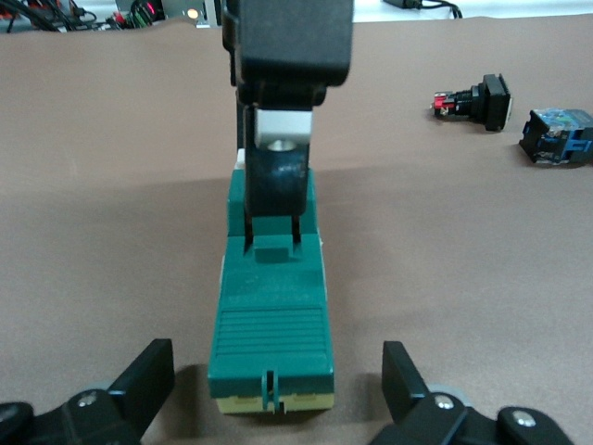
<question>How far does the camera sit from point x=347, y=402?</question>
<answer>~14 centimeters</answer>
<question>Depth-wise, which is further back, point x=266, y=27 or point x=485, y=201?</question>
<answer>Point x=485, y=201</answer>
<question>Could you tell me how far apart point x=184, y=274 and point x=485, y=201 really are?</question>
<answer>~19 centimeters</answer>
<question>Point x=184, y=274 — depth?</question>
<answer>~19 centimeters</answer>
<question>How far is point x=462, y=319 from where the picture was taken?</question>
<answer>~17 centimeters</answer>
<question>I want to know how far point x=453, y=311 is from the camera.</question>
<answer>~17 centimeters</answer>
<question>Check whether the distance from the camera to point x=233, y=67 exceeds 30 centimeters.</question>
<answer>No</answer>
